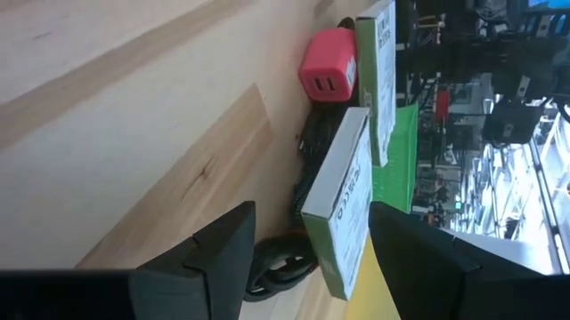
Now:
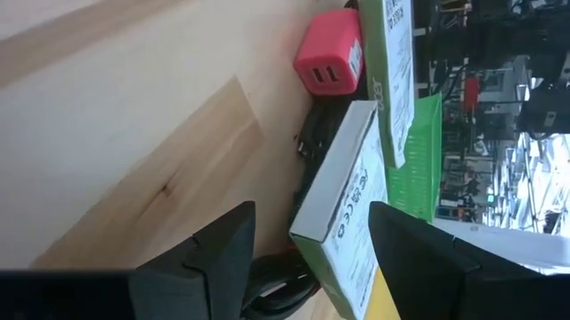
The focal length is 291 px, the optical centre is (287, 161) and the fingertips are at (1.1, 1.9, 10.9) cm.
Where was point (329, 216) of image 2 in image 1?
[334, 198]
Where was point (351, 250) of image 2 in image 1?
[345, 232]
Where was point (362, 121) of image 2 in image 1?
[357, 124]
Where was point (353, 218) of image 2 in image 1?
[348, 205]
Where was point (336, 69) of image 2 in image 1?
[334, 80]
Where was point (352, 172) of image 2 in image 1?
[350, 164]
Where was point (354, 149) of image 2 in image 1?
[352, 146]
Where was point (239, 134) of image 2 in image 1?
[256, 131]
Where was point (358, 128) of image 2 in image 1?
[354, 129]
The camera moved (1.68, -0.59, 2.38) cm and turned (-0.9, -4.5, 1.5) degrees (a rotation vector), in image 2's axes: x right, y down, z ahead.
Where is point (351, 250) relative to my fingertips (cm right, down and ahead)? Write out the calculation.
In image 1: (345, 232)
Lens distortion: small
Without the rotation = (345, 232) rotated by (0.9, 4.5, -1.5) degrees = (371, 227)
Shift in y = 227 − 250 = -23 px
Pixels from centre = 227 − 161 = 66 px
Depth = (focal length × move down − pixels from centre × move ahead) / shift = (291 × (-0.59) − 66 × 2.38) / (-23) = (-171.69 − 157.08) / (-23) = -328.77 / (-23) = 14.3 cm
Right of the camera = (x − centre x) × depth / focal length = (351 − 287) × 14.3 / 291 = 3.1 cm
Down from the camera = (y − centre y) × depth / focal length = (250 − 161) × 14.3 / 291 = 4.4 cm
From the fingertips = (right, down, depth) − fingertips = (3.1, 4.4, 14.3) − (1.1, 1.9, 10.9) = (2.0, 2.5, 3.4) cm
Between the fingers? no
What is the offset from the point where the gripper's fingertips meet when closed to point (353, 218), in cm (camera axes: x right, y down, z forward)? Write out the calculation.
In image 1: (348, 205)
Lens distortion: small
Without the rotation = (348, 205) rotated by (0.9, 4.5, -1.5) degrees = (373, 199)
Shift in x = 373 − 353 = 20 px
Pixels from centre = 373 − 287 = 86 px
Depth = (focal length × move right − pixels from centre × move ahead) / shift = (291 × 1.68 − 86 × 2.38) / 20 = (488.88 − 204.68) / 20 = 284.2 / 20 = 14.2 cm
Right of the camera = (x − centre x) × depth / focal length = (353 − 287) × 14.2 / 291 = 3.2 cm
Down from the camera = (y − centre y) × depth / focal length = (218 − 161) × 14.2 / 291 = 2.8 cm
From the fingertips = (right, down, depth) − fingertips = (3.2, 2.8, 14.2) − (1.1, 1.9, 10.9) = (2.1, 0.9, 3.3) cm
Between the fingers? no
